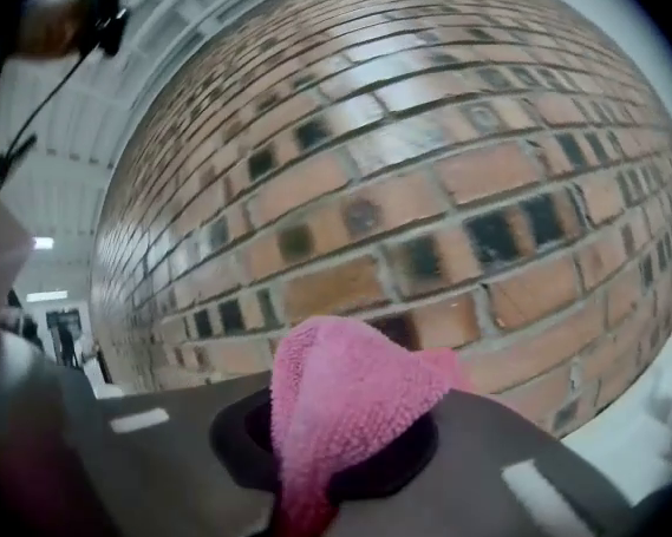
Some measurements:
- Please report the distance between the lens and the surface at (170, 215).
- I'd say 27.1cm.
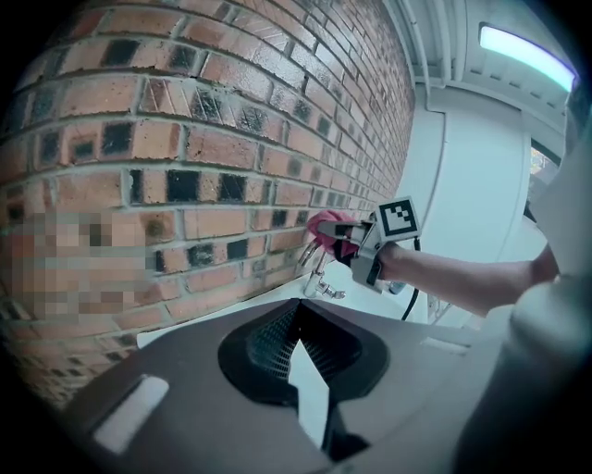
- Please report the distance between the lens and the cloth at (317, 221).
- I'd say 28.0cm.
